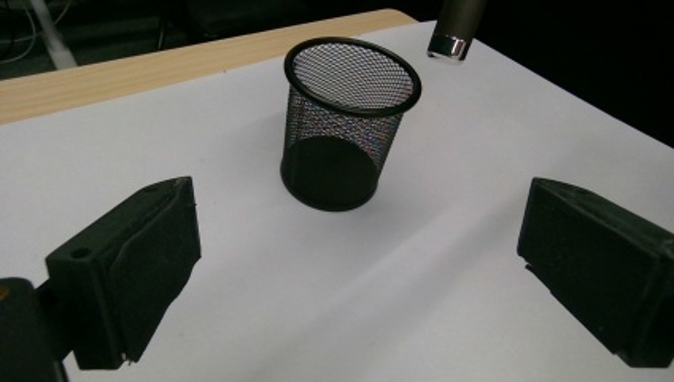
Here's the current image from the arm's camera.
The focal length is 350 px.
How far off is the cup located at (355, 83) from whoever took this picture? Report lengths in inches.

10.8

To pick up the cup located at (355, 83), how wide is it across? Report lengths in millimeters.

76

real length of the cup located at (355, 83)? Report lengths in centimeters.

12.7

